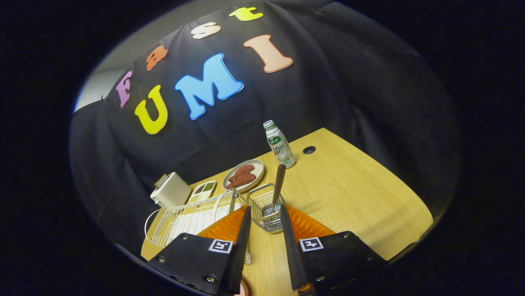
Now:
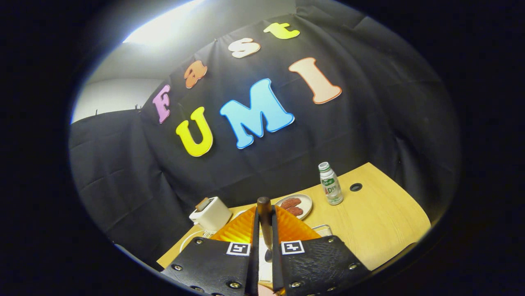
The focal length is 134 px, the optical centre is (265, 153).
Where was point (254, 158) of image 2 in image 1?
[207, 128]
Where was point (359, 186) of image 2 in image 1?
[313, 149]
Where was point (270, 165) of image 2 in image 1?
[222, 133]
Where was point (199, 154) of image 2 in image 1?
[156, 131]
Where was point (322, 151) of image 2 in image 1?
[273, 116]
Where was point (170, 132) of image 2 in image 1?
[129, 114]
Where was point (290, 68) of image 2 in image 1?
[245, 44]
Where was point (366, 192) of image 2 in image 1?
[321, 155]
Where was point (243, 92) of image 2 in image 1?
[197, 67]
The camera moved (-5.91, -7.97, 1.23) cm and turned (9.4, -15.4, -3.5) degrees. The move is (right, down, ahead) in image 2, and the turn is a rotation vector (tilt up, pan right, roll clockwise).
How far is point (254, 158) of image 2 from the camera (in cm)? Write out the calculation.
In image 1: (207, 128)
Lens distortion: too large to triangulate
Depth ≈ 71.1 cm
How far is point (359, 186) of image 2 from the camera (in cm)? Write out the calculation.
In image 1: (313, 149)
Lens distortion: too large to triangulate
Depth ≈ 43.5 cm
